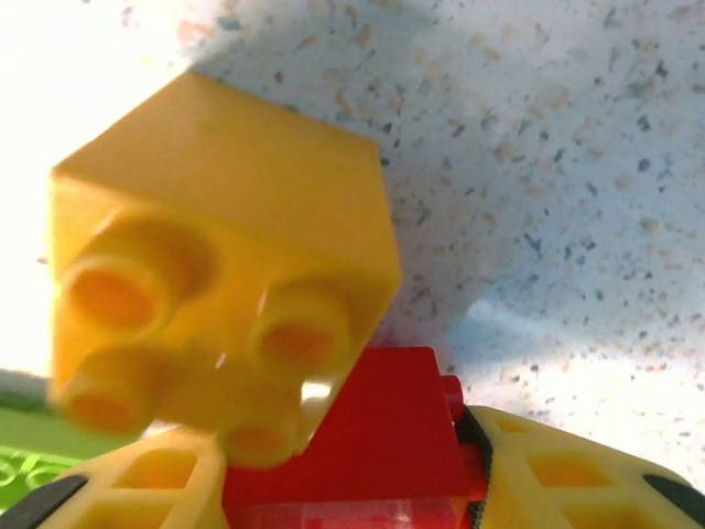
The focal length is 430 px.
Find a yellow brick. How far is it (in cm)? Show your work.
Location: (226, 270)
Opposite edges: (52, 215), (368, 338)
Apparent size = √((368 - 52)² + (338 - 215)²) = 339 px
Real size ≈ 3.1 cm
Distance = focal length · real size / apparent size = 430 · 3.1 / 339 = 3.9 cm
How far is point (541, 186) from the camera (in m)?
0.078
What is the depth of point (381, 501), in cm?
6.7
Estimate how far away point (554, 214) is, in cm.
8.1
